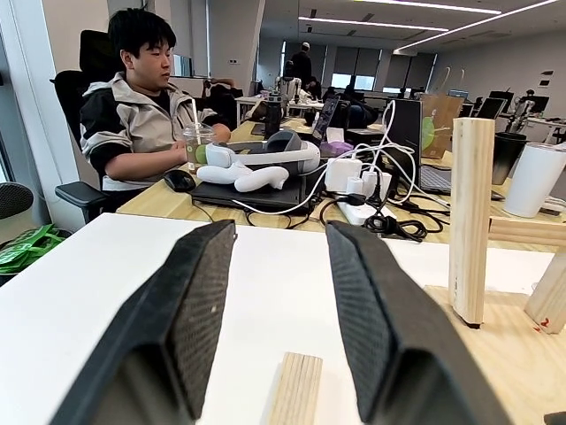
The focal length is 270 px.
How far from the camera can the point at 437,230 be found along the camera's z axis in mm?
561

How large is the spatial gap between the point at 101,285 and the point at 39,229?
1.49 metres

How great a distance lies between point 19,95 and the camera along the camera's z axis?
1.11m

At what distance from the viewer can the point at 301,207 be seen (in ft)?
1.86

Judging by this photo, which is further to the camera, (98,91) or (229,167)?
(98,91)

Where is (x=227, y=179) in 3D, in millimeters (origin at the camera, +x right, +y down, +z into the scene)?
(-121, -90, 601)

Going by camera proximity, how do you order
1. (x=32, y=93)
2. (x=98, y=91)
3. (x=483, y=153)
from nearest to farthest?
(x=483, y=153)
(x=98, y=91)
(x=32, y=93)

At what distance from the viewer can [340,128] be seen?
1.13 m

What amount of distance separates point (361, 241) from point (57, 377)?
0.29 m

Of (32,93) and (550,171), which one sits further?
(32,93)

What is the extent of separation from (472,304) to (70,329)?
0.40 m

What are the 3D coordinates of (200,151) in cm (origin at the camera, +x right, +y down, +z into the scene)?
(-21.4, -17.8, 70.8)

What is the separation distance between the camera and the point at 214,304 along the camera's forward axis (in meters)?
0.08

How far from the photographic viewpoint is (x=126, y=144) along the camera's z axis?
2.899 ft

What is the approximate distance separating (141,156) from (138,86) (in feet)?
0.99

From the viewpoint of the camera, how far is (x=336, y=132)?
1091mm

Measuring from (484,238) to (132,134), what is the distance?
3.298 feet

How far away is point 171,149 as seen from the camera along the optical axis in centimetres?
98.9

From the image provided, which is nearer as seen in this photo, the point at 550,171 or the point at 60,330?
the point at 60,330

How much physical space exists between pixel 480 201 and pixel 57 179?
1661 millimetres

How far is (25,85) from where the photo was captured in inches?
43.16

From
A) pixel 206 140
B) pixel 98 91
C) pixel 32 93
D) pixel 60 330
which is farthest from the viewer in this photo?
pixel 32 93

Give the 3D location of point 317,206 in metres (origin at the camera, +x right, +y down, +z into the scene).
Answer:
(0.085, -0.030, 0.618)
